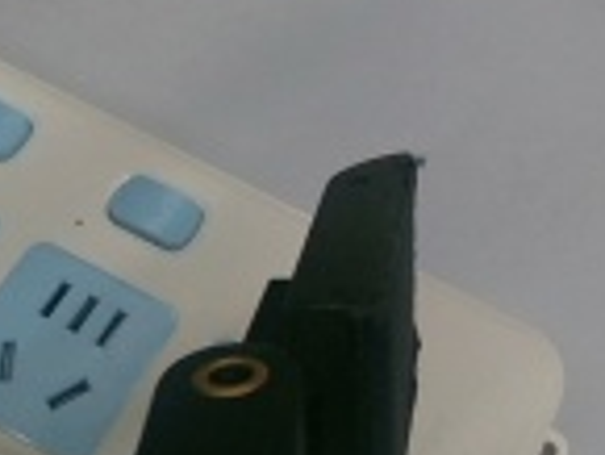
Query: Estimate the camera's range to point (x=335, y=406). (in cm) Number only.
Result: 8.0
Query: 10 centimetres: is point (x=486, y=356) farther than that from the camera?
Result: Yes
Query: Say whether point (x=185, y=390) sits closer to the lens than point (x=68, y=22) does.
Result: Yes
Query: Compute the depth of point (x=168, y=93) in camera coordinates. (in cm) Number only.
Result: 24.2
Query: Depth of point (x=594, y=373) from the viewer (cm)? Number only.
Result: 21.2
Query: i need the depth for point (x=14, y=302)
(in cm) Number only.
Result: 18.8
Query: Point (x=594, y=373) and point (x=335, y=406): distance (cm)? Number only.
Result: 15.0
Query: Calculate the distance from point (x=168, y=93) to point (x=68, y=22). (in cm) Number only.
Result: 3.5
